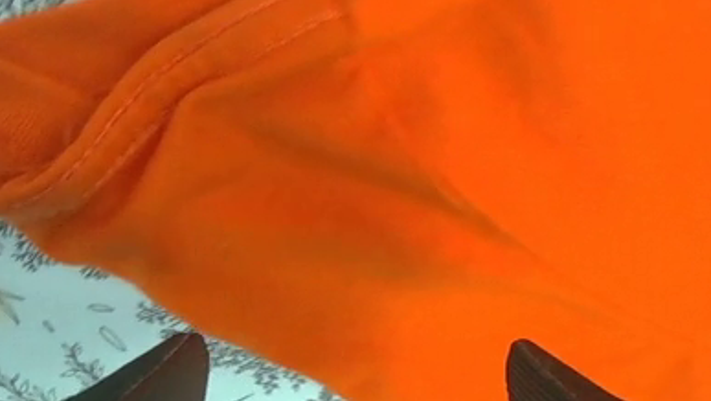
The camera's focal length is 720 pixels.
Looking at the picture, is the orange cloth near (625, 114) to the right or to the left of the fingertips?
right
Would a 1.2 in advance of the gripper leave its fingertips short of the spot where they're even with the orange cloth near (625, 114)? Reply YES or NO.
YES
